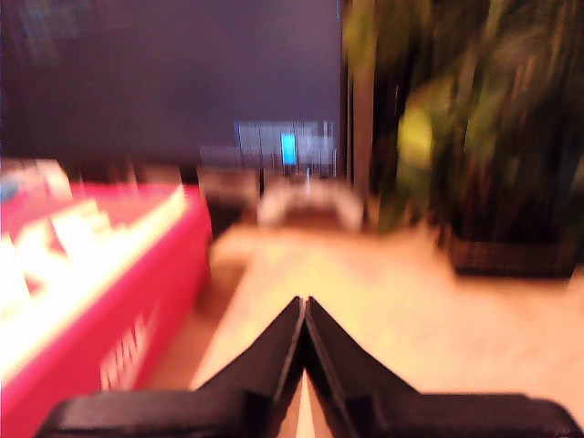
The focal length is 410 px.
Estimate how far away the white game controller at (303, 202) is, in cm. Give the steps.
Real span ≈ 15.1 cm
Endpoints: (261, 200), (363, 207)
Span in the image = sqrt((363 - 261)^2 + (207 - 200)^2) = 102 px
Distance from the camera = focal length * real span / span in the image = 410 * 15.1 / 102 = 60.7 cm
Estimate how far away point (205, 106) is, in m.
0.489
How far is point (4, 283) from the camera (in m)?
0.316
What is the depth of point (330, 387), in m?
0.083
